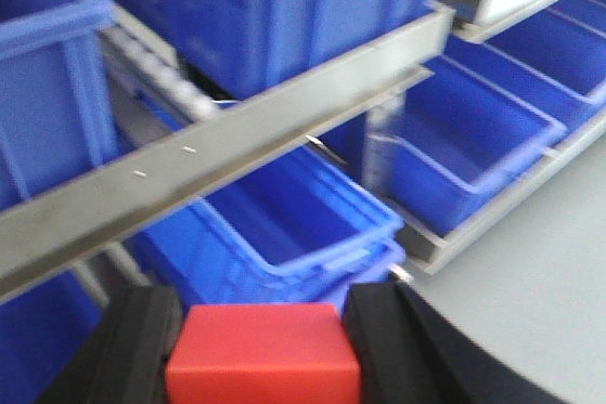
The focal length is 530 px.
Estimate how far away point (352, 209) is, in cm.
99.1
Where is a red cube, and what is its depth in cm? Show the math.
Location: (265, 376)
Endpoints: (167, 378), (359, 378)
Apparent size = 359 − 167 = 192 px
Actual size ≈ 3.3 cm
Depth = focal length × actual size ÷ apparent size = 530 × 3.3 ÷ 192 = 9.1 cm
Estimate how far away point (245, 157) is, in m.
0.623
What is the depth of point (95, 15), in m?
0.414
